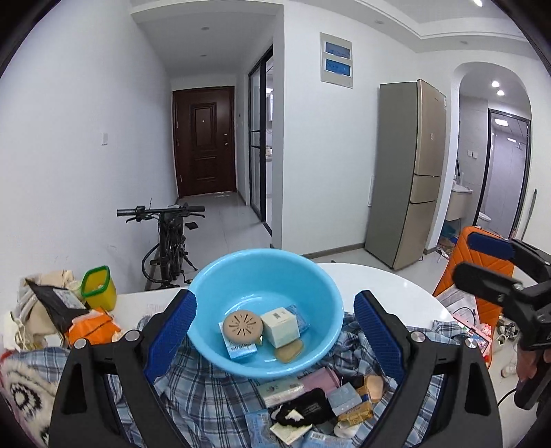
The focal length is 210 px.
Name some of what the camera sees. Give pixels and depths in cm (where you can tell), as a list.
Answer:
- tan round disc [242,323]: 39.6 cm
- plaid cloth [207,396]: 28.7 cm
- fridge [406,172]: 148.6 cm
- orange bag [90,326]
- light blue basin [265,276]: 51.4 cm
- bicycle [169,241]

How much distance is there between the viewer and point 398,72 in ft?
4.733

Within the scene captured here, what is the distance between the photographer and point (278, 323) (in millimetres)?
384

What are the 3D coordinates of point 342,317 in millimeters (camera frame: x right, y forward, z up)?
(123, 350, -155)

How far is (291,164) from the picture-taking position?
5.307 feet

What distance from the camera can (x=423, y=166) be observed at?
4.531 ft

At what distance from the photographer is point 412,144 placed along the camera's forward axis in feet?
4.406

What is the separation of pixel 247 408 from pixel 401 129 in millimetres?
1987

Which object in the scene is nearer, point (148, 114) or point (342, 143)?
point (342, 143)

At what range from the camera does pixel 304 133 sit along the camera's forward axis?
153.3 centimetres

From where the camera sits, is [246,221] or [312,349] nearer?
[312,349]

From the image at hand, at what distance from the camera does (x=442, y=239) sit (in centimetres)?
235.1

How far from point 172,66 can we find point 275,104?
2.409 metres

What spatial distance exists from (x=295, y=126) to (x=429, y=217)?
5.133 feet

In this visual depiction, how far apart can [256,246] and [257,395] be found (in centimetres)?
202.3

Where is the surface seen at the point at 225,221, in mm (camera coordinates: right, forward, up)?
(-709, 2956, 155)

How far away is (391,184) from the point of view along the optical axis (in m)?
1.695

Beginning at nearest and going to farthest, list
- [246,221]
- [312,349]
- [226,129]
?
[312,349] → [246,221] → [226,129]
